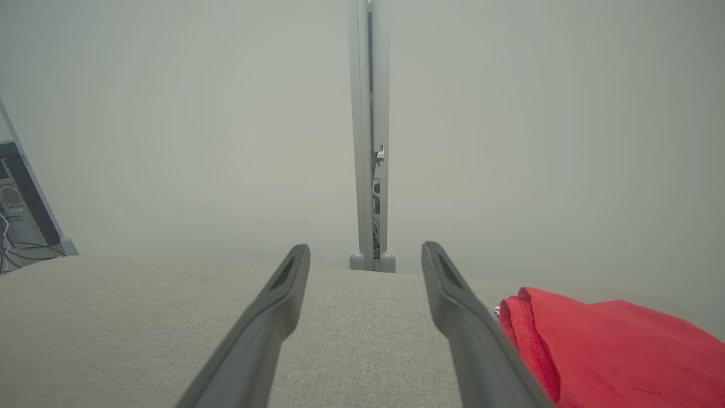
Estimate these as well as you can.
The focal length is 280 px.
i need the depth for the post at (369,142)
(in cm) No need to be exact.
58
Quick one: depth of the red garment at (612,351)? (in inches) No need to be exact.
8
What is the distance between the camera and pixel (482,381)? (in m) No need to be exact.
0.06
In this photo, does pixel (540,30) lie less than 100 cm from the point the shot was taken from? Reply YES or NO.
YES
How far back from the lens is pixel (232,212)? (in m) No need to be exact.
0.69
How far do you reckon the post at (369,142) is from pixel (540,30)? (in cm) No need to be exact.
34
